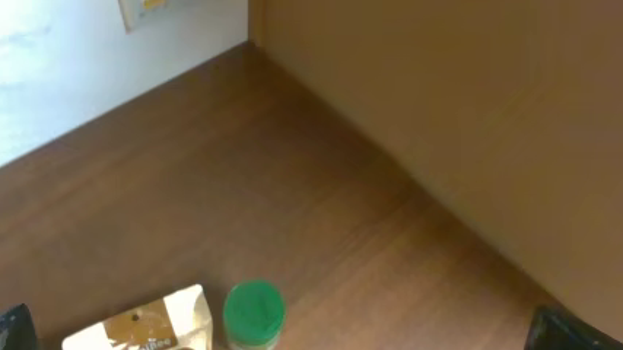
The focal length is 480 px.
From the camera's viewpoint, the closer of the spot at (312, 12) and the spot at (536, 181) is the spot at (536, 181).
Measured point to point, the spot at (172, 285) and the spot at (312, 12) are 445 millimeters apart.
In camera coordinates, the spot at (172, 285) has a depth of 598 millimeters.
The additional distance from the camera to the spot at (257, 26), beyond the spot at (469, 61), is 281 millimeters.
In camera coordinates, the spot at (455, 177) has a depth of 675 millimeters.
